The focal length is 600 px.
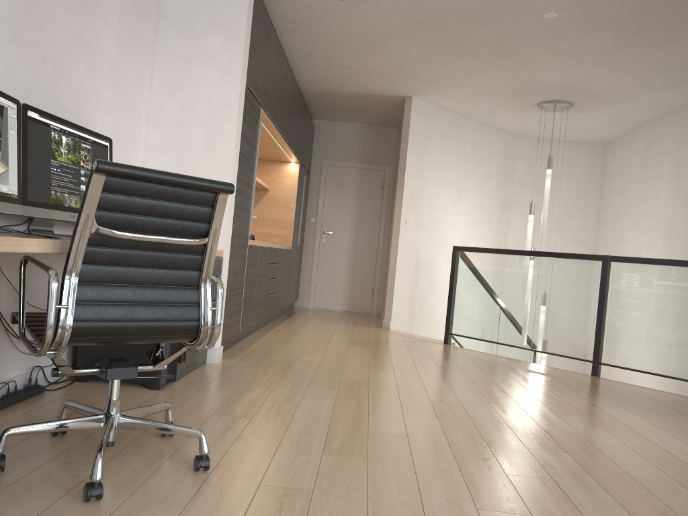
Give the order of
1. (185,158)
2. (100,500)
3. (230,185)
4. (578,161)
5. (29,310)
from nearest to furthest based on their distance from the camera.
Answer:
(100,500) → (230,185) → (29,310) → (185,158) → (578,161)

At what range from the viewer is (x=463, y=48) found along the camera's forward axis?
17.1 feet

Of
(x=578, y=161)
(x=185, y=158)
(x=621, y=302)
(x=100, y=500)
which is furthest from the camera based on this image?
(x=578, y=161)

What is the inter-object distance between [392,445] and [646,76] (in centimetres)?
461

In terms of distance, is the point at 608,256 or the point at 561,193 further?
the point at 561,193

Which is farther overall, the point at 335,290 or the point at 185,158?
the point at 335,290

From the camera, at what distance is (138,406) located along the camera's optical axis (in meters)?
2.77

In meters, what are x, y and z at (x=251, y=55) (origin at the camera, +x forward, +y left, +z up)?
(4.19, 0.65, 1.42)

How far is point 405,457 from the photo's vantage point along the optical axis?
2.41 m

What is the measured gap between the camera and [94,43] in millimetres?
3157

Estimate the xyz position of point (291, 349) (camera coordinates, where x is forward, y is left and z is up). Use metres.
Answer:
(4.79, 0.42, -0.74)

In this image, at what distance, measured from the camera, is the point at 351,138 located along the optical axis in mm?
8493

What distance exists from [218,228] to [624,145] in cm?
709

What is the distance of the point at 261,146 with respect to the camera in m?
6.39

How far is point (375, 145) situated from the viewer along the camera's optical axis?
8479 mm

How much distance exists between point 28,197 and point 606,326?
7151 millimetres

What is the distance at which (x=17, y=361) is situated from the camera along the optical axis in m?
2.73

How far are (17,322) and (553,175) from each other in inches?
300

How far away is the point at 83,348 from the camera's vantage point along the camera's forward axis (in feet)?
10.2

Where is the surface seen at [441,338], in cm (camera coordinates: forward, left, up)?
(752, -122, -102)

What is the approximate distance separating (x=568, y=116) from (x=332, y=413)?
552 centimetres

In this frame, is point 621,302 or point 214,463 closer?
point 214,463

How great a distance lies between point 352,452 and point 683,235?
507cm
